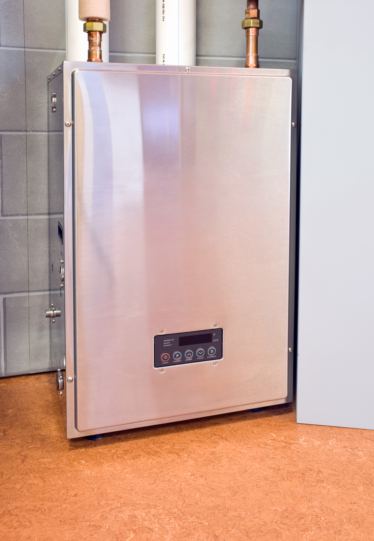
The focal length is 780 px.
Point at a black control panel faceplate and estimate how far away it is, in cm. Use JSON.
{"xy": [188, 347], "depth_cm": 156.6}
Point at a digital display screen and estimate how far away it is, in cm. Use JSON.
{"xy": [195, 339], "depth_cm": 156.6}
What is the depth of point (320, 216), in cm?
156.5
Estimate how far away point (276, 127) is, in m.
1.56
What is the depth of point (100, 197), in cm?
146.2
